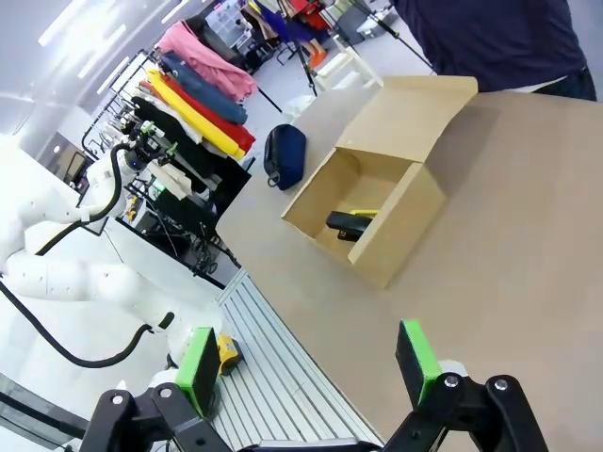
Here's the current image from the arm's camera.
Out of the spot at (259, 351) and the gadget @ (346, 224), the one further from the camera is the spot at (259, 351).
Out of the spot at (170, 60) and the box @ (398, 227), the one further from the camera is the spot at (170, 60).
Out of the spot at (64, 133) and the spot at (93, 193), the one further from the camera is the spot at (64, 133).
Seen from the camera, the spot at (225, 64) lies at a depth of 191 centimeters.
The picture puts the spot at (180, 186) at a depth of 199 centimeters.
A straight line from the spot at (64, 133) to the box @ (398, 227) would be 658 centimeters long.
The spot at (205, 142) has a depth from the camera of 194 centimeters.
